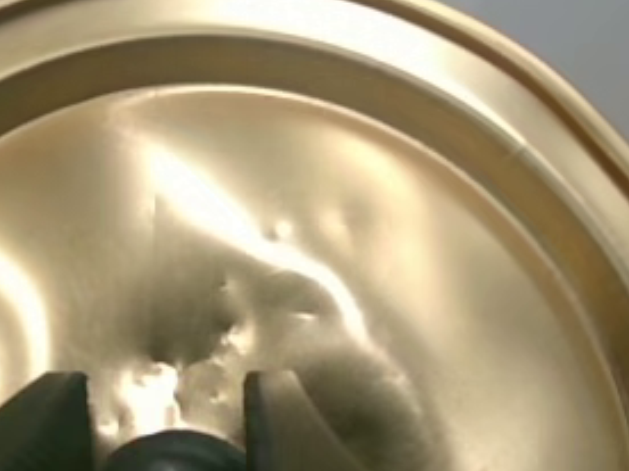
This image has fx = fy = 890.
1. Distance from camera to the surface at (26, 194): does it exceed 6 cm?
Yes.
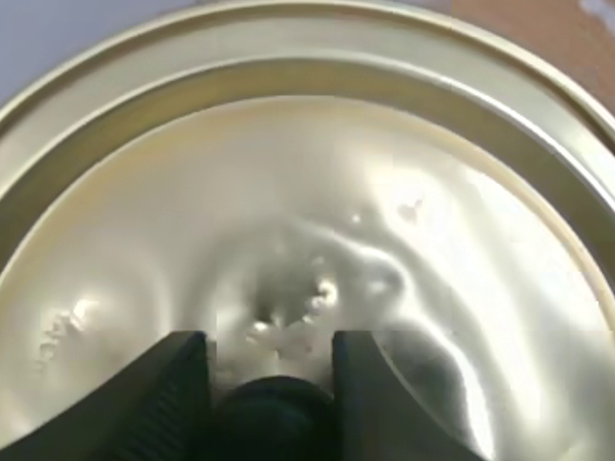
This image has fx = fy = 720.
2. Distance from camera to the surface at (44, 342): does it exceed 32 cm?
No.
